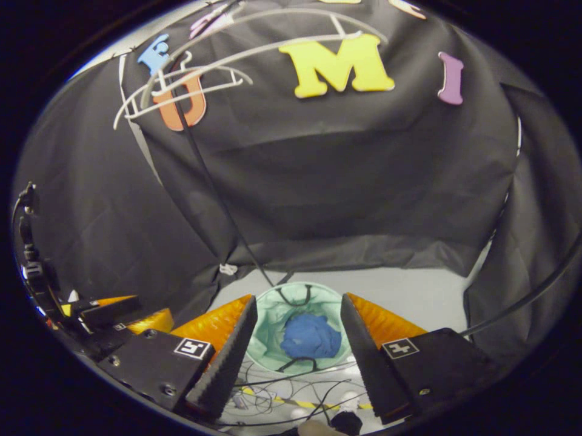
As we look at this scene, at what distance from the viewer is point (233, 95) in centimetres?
51.1

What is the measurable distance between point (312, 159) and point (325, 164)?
0.049m

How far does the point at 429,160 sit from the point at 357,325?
2.431 ft

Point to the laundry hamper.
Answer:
(300,327)

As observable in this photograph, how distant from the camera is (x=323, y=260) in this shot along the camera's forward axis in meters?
0.937

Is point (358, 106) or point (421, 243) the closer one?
point (358, 106)

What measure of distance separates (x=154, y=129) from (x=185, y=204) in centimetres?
41.2

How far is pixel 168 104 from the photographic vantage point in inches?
18.37

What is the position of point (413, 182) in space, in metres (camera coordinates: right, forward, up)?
(0.480, 0.643, 0.162)

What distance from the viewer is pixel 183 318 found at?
0.991m

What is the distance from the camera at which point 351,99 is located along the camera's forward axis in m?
0.479

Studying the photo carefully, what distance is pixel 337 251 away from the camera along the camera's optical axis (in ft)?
3.015

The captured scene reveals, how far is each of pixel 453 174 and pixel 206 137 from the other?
97.4 cm

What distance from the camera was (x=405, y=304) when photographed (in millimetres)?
655

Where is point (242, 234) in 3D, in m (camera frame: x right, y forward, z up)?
(-0.230, 0.904, -0.086)

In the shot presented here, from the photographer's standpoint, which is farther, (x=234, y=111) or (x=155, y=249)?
(x=155, y=249)

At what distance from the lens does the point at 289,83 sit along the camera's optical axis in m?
0.476

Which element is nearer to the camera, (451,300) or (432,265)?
(451,300)
